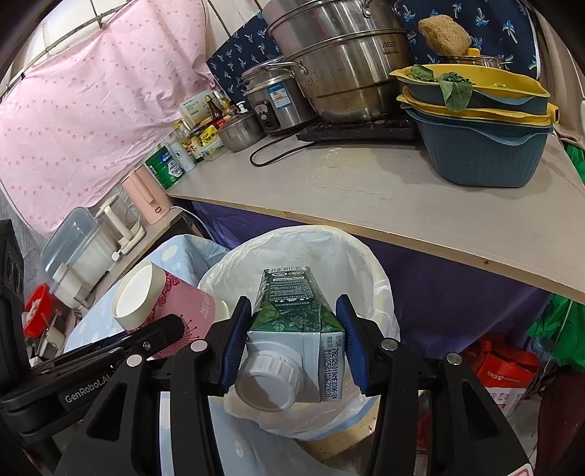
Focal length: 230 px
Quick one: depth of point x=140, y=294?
0.124 m.
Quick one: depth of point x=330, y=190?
0.330 m.
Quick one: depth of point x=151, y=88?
0.771 m.
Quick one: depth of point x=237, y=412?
0.157 m.
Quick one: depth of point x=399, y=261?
0.285 m.
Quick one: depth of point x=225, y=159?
0.790 m.
